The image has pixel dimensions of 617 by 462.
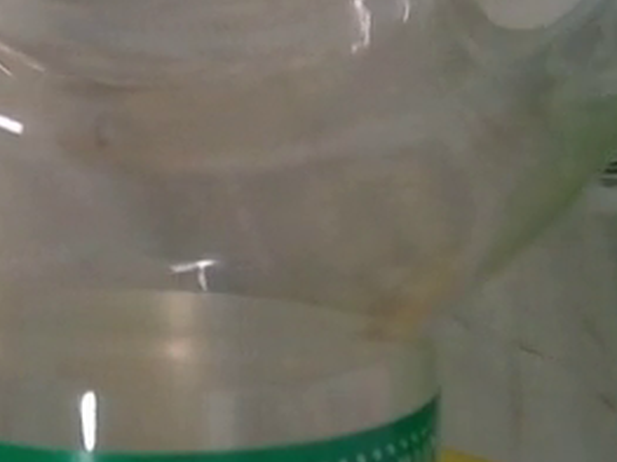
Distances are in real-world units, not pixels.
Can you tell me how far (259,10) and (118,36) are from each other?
0.060ft

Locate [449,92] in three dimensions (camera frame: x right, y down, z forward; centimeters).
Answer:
(1.7, -1.8, 12.1)

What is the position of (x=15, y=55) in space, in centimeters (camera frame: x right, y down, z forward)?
(-3.5, -2.1, 10.5)

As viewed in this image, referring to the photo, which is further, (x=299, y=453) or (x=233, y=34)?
(x=233, y=34)

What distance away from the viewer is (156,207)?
0.109 meters

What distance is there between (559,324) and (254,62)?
5.1 centimetres

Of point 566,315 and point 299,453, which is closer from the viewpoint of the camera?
point 299,453

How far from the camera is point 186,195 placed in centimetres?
11.0

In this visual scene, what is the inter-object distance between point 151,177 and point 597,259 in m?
0.059

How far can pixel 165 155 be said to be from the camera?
110mm

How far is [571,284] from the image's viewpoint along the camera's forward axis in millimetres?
128

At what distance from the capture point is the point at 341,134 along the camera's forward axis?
0.382 ft

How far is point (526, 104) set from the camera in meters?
0.122

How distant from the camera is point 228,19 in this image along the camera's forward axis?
0.114 meters

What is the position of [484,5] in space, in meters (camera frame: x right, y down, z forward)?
(0.022, -0.029, 0.123)

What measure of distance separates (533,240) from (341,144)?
2.8 cm

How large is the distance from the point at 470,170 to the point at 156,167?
40mm

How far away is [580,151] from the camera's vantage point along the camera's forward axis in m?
0.125

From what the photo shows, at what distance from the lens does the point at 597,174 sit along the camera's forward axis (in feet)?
0.414

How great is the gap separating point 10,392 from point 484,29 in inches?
3.46
